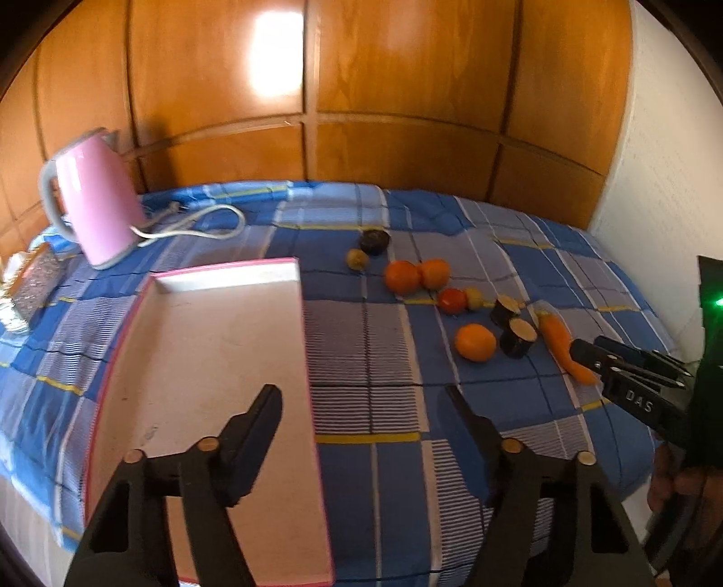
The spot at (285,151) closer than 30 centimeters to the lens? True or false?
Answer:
false
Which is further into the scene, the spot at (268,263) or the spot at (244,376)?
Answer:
spot at (268,263)
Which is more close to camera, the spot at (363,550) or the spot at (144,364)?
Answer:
spot at (363,550)
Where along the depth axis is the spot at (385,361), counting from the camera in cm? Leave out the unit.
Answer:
25
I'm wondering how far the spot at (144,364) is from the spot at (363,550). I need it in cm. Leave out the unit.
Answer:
25
